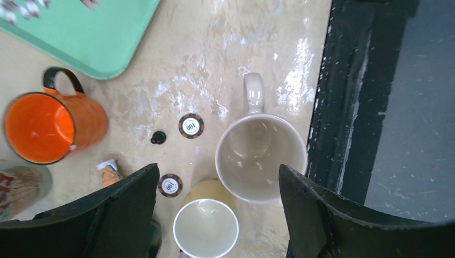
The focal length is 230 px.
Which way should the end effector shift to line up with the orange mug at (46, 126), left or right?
left
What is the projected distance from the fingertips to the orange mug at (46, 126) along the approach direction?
0.143 metres
